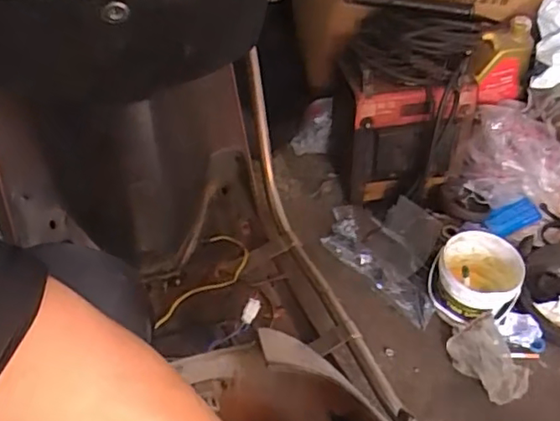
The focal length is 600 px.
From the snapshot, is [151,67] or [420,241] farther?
[420,241]

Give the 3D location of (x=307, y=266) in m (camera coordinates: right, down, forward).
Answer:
(0.043, 0.086, 0.930)

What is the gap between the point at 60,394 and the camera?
283mm

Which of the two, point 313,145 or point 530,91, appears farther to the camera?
point 313,145

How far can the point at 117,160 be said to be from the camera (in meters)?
0.817

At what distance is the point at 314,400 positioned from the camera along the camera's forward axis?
472mm

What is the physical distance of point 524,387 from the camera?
1094 mm

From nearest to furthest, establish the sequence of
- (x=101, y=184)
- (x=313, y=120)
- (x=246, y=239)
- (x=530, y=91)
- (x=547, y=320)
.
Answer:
(x=101, y=184), (x=246, y=239), (x=547, y=320), (x=530, y=91), (x=313, y=120)

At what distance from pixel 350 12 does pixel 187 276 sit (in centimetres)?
71.7

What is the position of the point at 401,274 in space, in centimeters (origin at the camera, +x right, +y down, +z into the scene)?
(26.7, 14.0, 130.2)

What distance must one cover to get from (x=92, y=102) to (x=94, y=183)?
0.168 meters

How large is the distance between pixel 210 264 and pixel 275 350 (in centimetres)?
52.2

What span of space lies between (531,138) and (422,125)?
24.7 cm

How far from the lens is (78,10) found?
63.6 centimetres

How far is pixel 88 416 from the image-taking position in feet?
0.933

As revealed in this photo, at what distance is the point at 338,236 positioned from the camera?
1394 millimetres

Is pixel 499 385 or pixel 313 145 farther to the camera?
pixel 313 145

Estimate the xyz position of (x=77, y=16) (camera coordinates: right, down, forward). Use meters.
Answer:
(-0.208, -0.200, 0.640)

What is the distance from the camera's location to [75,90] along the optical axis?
0.728m

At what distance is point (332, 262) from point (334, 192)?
0.698ft

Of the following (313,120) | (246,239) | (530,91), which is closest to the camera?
(246,239)

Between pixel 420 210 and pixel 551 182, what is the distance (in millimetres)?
290

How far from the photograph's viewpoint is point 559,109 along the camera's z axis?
1.332 metres
